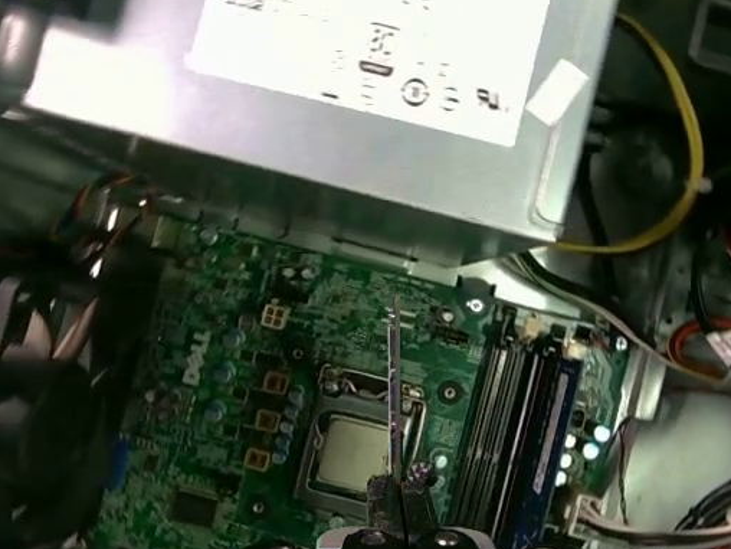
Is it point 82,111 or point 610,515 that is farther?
point 610,515

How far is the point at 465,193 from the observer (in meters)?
0.13

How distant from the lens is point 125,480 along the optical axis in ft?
0.88

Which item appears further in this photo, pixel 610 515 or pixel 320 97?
pixel 610 515

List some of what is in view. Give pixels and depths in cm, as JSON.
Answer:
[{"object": "power-supply box", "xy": [337, 54], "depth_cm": 13.4}, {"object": "blue strip", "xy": [559, 407], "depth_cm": 25.2}, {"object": "black slot rails", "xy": [507, 415], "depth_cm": 27.0}]

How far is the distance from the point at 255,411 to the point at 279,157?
0.17 meters

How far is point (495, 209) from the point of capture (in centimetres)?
13.4

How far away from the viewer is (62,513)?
0.19 m

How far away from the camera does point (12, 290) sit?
0.424 ft

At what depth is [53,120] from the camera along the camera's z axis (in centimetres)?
13.9

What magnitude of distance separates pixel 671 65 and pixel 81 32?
0.19 meters

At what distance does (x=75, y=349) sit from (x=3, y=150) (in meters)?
0.07

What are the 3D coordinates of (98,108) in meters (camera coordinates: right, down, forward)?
(-0.063, -0.039, 0.133)

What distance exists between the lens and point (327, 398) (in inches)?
10.55

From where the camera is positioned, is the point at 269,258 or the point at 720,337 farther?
the point at 269,258

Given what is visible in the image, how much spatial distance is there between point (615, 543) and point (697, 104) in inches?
7.75

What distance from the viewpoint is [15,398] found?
0.499 feet

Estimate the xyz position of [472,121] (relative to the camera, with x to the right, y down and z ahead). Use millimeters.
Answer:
(25, -36, 134)
